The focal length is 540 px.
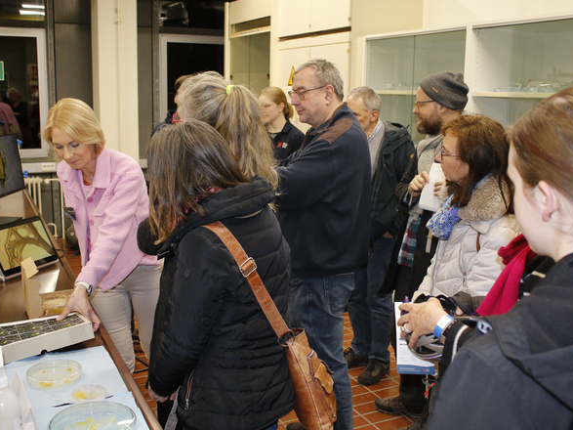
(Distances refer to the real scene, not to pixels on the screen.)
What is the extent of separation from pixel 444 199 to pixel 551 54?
198cm

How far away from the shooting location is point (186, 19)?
23.8ft

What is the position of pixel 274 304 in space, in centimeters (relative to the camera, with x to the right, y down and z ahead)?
(-3, 24, 146)

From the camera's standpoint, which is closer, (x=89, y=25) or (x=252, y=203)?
(x=252, y=203)

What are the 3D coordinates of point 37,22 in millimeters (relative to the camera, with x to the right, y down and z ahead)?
(-2966, -2286, 6401)

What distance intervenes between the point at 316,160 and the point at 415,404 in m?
1.47

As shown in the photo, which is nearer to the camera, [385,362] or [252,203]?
[252,203]

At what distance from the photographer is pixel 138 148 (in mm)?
6279

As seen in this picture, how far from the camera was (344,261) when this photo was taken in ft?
7.25

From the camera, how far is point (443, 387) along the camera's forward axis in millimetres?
762

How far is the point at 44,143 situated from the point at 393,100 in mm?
4565

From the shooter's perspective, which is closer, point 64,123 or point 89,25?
point 64,123

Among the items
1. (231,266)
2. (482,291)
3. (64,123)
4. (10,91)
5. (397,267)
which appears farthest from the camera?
(10,91)

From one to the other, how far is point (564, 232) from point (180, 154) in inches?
36.8

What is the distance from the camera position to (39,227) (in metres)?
2.67

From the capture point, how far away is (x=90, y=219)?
2173 mm

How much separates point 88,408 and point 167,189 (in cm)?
56

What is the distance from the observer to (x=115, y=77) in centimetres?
619

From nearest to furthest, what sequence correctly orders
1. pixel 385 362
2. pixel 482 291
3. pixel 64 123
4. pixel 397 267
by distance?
pixel 482 291
pixel 64 123
pixel 397 267
pixel 385 362

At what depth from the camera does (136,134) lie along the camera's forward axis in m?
6.33

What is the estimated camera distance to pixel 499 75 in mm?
3713

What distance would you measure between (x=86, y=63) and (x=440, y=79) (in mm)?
5169

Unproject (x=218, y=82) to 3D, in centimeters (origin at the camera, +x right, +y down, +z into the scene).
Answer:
(-25, -47, 193)
